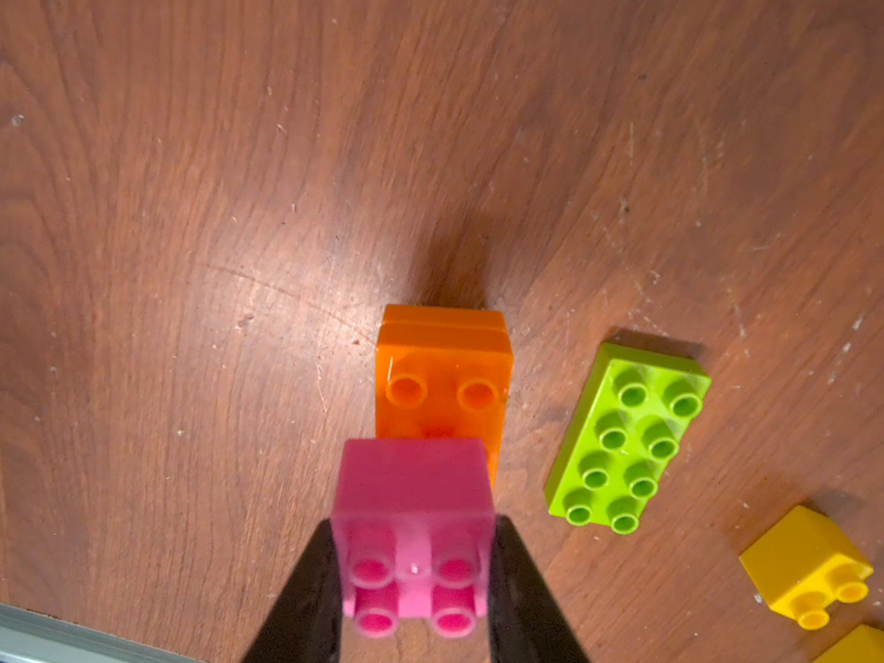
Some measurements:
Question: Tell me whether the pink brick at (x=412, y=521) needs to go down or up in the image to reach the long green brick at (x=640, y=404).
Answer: Up.

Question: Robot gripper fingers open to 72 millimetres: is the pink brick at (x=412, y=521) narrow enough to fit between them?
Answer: Yes.

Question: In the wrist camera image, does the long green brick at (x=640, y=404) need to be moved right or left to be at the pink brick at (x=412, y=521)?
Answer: Left.

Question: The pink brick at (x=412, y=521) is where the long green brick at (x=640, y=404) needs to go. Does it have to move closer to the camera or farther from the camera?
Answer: Closer.

